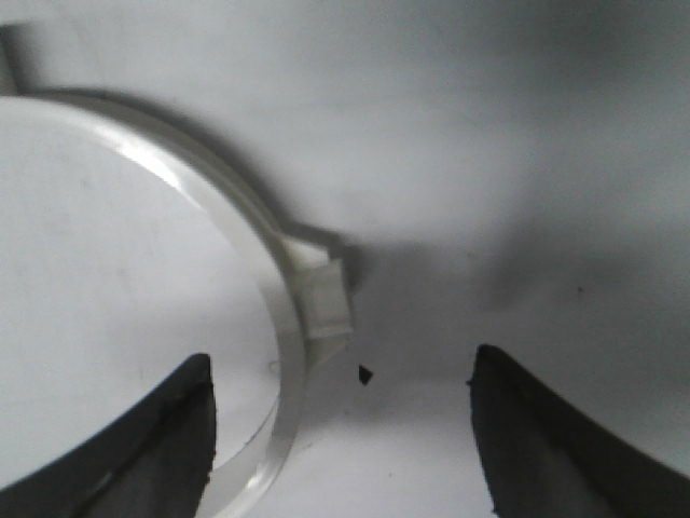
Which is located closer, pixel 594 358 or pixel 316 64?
pixel 316 64

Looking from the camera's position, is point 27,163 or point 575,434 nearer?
point 575,434

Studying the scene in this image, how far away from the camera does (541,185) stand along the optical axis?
0.436 ft

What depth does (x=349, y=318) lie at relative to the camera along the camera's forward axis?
12.9 cm

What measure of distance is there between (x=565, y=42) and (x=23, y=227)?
14.0cm

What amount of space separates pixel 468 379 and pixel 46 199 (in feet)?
0.394

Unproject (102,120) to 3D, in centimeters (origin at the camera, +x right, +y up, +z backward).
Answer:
(-4.9, 2.6, -11.0)

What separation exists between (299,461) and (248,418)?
0.020m

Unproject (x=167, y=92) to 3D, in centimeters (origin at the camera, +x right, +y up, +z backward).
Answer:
(-4.1, 3.6, -12.6)

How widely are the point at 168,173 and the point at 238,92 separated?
0.093 ft

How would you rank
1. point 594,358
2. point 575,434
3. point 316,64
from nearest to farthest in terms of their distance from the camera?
1. point 575,434
2. point 316,64
3. point 594,358

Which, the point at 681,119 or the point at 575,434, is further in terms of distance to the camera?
the point at 681,119

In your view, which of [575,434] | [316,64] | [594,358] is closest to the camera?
[575,434]

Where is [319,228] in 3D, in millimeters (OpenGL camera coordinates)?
(-6, 5, -136)

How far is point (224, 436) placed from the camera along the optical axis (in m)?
0.154

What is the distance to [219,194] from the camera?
11.4 centimetres

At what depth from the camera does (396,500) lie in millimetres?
159

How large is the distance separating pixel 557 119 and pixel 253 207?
0.248 ft

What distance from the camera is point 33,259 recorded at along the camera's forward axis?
139 millimetres

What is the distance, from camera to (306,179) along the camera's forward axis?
0.133 m

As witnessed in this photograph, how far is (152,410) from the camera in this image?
88 millimetres

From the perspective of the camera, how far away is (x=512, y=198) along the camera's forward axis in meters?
0.134
